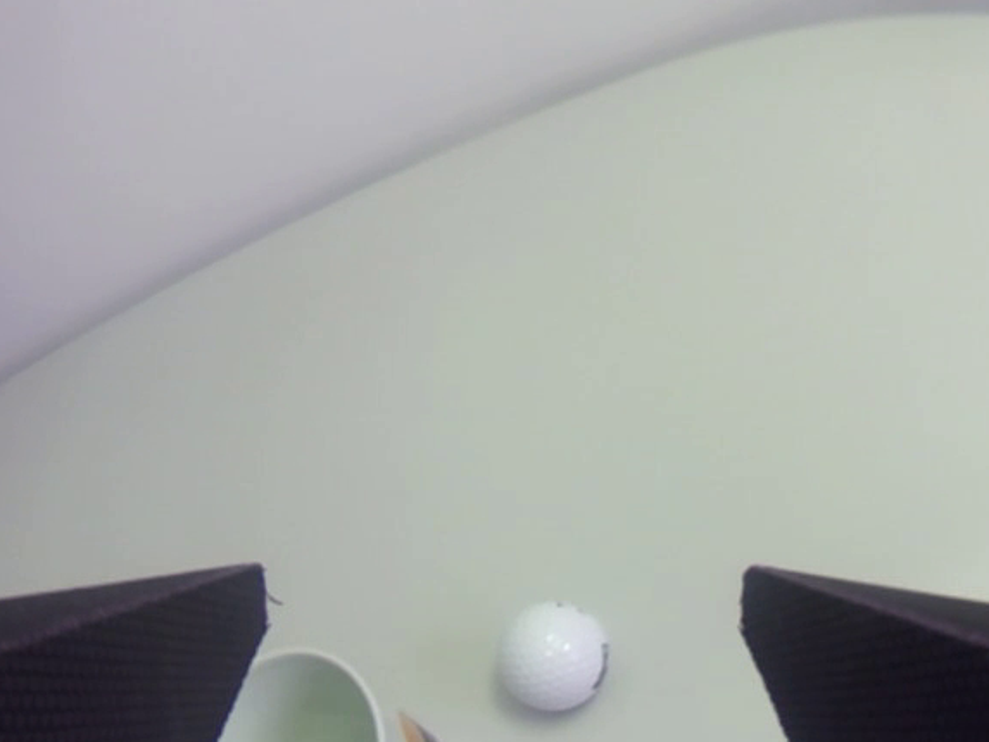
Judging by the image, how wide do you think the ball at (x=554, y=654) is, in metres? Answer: 0.040
